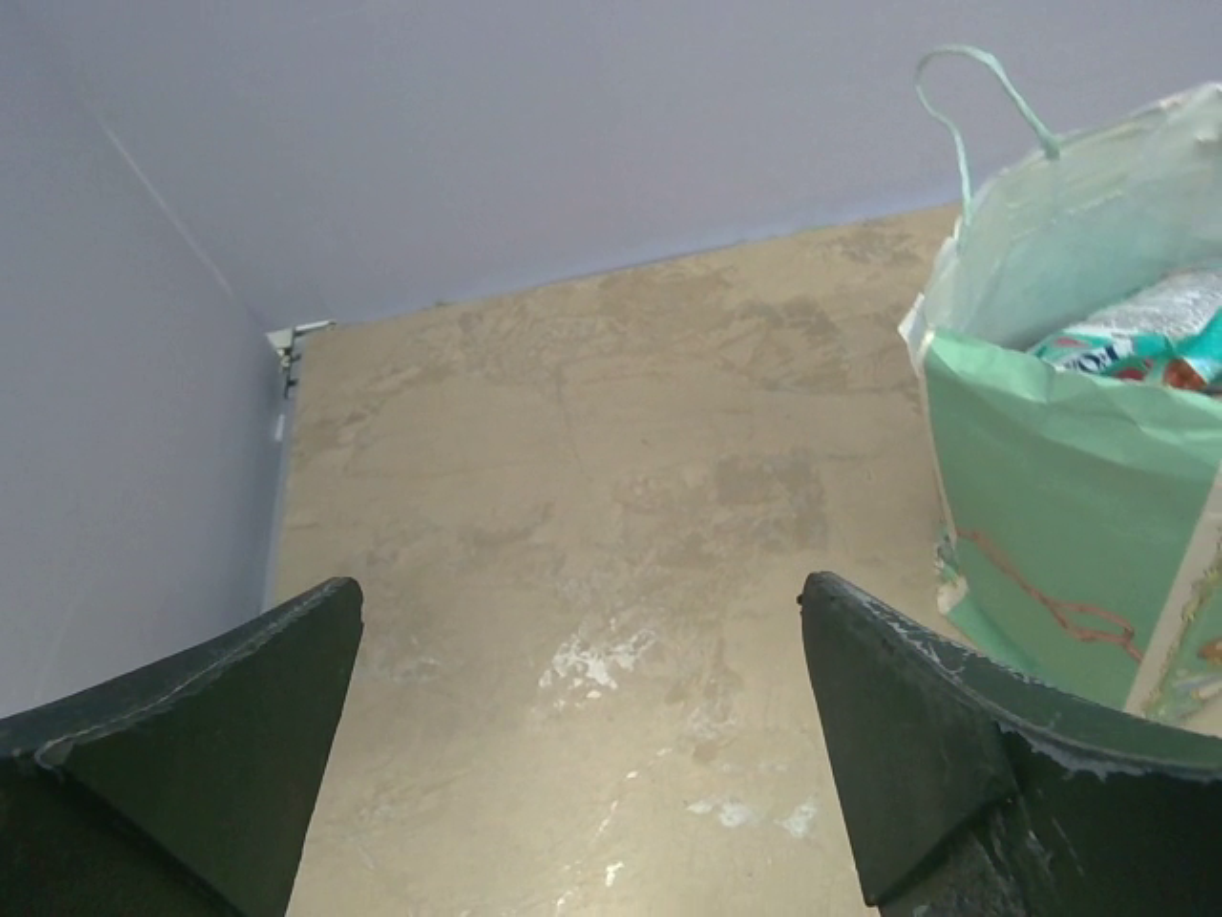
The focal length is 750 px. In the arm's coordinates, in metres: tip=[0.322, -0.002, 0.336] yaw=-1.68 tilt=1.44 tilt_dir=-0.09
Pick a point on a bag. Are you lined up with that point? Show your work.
Bag: pixel (1079, 482)
Where the gripper would land if lowered straight down: (685, 839)
Error right in the picture ≈ 0.169 m
Error up in the picture ≈ 0.090 m
Picture right, in the arm's axes = (cos(yaw), sin(yaw)) = (cos(-1.68), sin(-1.68)) = (-0.109, -0.994)
Picture up, in the arm's axes = (-sin(yaw), cos(yaw)) = (0.994, -0.109)
Move = error right × picture right + error up × picture up = 0.169 × (-0.109, -0.994) + 0.090 × (0.994, -0.109) = (0.071, -0.178) m
Target = tip + move = (0.322, -0.002) + (0.071, -0.178) = (0.393, -0.180) m
Length of the move = √(0.071² + (-0.178)²) = 0.192 m
Lined up (within 0.02 m)? 0.192 ≥ 0.02, so no
